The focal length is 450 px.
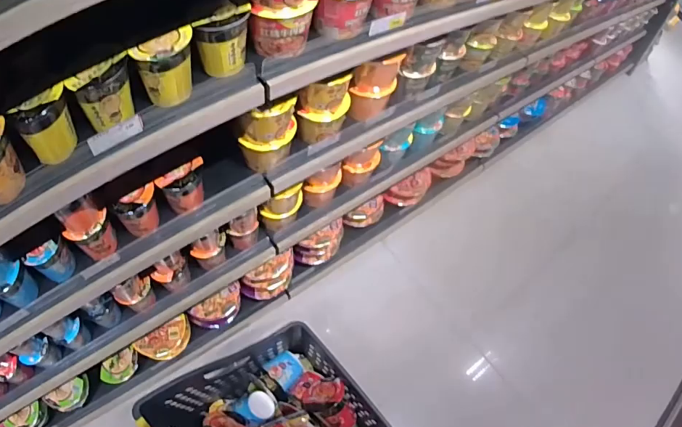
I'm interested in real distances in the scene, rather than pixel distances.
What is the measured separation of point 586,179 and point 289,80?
5.620 ft

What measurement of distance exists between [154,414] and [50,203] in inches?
18.07

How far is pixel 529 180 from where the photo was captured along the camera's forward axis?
1.846 metres

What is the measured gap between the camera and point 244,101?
28.75 inches

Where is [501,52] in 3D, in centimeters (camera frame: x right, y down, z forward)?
(49.3, -49.7, 125.9)

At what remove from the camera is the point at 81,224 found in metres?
0.721

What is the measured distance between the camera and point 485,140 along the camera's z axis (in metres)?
1.679

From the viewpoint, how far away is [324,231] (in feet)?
4.399

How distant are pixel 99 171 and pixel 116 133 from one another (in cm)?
6.8

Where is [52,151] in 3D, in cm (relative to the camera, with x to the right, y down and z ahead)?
(-43.8, -8.8, 57.1)

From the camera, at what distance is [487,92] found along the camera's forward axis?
4.630ft

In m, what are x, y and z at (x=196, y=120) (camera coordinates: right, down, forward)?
(-0.236, -0.149, 0.693)

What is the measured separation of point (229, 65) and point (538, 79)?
4.760 feet

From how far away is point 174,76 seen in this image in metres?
0.633

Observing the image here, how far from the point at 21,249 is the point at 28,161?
0.202 metres

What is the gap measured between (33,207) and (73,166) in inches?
3.84

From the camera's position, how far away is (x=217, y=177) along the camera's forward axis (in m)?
0.924

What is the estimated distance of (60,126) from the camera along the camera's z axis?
22.01 inches
